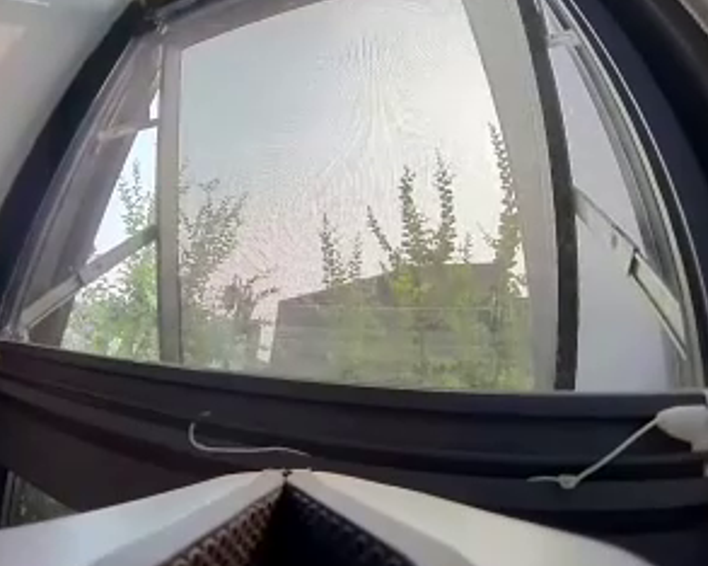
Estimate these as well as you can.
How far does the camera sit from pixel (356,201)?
The camera is 58 cm from pixel (356,201).
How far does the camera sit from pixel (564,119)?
The camera is 47 cm from pixel (564,119).
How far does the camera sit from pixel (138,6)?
The camera is 57 cm from pixel (138,6).
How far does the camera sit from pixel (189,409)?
The camera is 22 cm from pixel (189,409).
